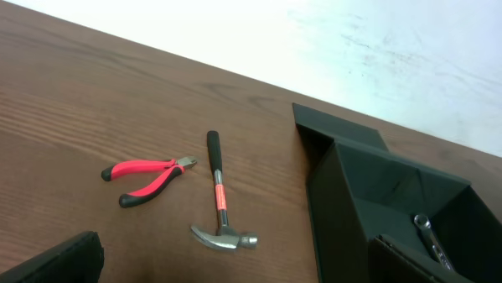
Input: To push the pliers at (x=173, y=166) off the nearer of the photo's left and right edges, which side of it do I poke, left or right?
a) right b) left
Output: a)
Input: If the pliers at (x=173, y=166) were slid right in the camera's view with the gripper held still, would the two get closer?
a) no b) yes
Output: b)
